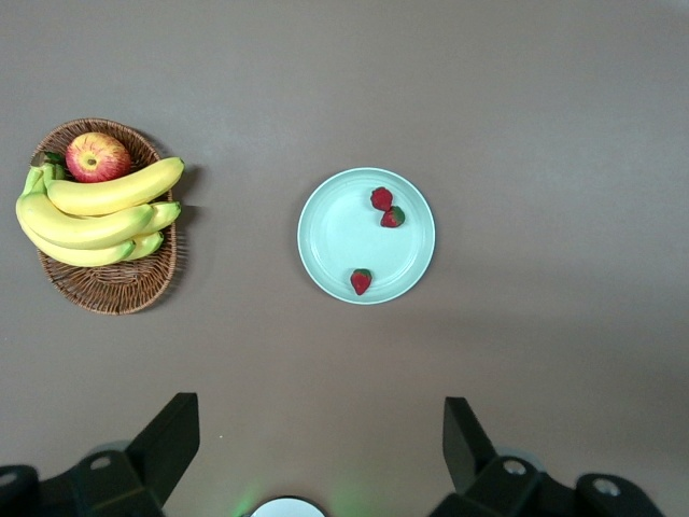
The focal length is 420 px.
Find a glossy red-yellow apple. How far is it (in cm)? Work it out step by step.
Pixel: (97, 156)
Opposite edges: (95, 133), (100, 181)
Size in pixels = √((100 - 95)² + (181 - 133)²) = 48 px
Actual size ≈ 6.2 cm
Depth = focal length × actual size / size in pixels = 420 × 6.2 / 48 = 54.2 cm
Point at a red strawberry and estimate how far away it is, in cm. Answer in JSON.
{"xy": [360, 279], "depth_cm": 61.3}
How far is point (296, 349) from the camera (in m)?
0.662
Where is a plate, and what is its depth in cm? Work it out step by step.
Pixel: (342, 239)
Opposite edges: (297, 235), (434, 235)
Size in pixels = 434 - 297 = 137 px
Actual size ≈ 19.9 cm
Depth = focal length × actual size / size in pixels = 420 × 19.9 / 137 = 61.0 cm
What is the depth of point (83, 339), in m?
0.660
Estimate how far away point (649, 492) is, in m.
0.700
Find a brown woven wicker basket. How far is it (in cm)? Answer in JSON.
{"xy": [123, 288], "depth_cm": 63.4}
